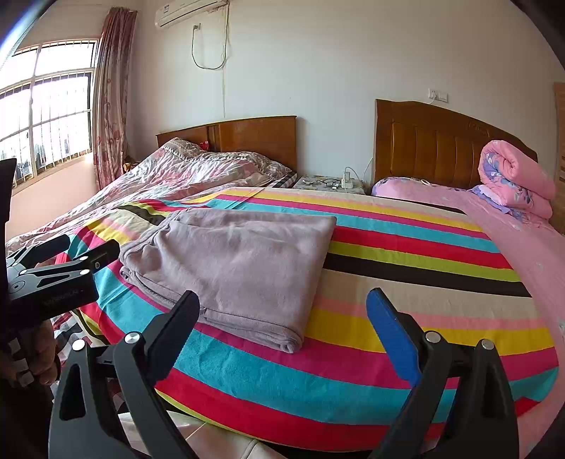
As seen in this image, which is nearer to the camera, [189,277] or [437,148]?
[189,277]

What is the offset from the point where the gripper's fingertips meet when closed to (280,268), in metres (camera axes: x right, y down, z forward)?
(-0.004, 0.008, 0.147)

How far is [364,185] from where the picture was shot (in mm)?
1596

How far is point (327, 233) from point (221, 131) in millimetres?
1754

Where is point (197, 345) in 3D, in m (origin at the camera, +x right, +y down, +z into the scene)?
(-0.100, 0.129, 0.215)

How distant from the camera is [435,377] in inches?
1.77

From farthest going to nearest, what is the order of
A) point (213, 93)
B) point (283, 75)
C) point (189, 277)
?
point (213, 93)
point (283, 75)
point (189, 277)

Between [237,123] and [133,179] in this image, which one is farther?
[237,123]

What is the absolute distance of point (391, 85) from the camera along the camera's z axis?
1226mm

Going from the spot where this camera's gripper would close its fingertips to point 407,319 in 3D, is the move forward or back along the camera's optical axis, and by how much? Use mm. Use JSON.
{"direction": "back", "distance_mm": 49}

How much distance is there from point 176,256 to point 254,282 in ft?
0.43

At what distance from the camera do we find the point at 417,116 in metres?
1.19

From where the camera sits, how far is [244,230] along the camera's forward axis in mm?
341

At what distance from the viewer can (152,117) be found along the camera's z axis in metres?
1.86

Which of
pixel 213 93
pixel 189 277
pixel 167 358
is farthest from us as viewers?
pixel 213 93

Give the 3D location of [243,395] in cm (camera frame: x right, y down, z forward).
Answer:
(-3.9, 15.6, 16.5)

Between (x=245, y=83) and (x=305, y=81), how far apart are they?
1.706ft

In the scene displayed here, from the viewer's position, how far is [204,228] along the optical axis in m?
0.34

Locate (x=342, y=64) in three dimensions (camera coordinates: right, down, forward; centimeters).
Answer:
(45.2, -130.5, 125.5)

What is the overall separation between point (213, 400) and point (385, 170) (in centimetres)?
160.9

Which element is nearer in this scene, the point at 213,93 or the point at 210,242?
the point at 210,242

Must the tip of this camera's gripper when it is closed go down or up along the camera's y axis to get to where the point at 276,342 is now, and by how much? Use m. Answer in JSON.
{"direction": "down", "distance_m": 0.078}

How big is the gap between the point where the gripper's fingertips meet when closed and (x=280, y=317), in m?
0.10

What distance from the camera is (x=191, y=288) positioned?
0.25 meters

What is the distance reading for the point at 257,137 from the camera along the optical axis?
1674 mm

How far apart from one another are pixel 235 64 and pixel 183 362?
206.4 centimetres

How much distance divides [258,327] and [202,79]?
2.18 metres
